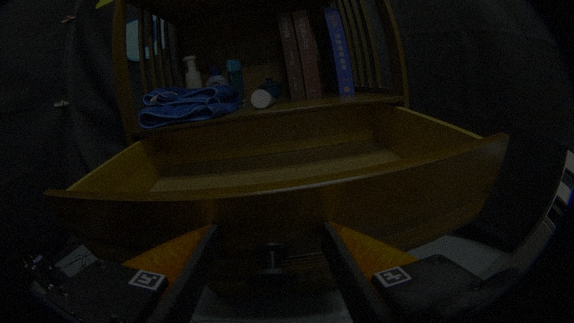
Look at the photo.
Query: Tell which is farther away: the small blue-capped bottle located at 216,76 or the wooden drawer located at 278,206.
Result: the small blue-capped bottle
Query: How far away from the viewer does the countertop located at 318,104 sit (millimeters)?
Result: 385 mm
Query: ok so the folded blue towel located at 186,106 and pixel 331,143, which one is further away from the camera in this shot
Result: pixel 331,143
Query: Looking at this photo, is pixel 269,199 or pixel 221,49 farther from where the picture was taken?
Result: pixel 221,49
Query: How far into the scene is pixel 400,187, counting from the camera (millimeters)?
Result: 141 mm
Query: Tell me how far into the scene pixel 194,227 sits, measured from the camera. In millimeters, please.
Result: 137 mm
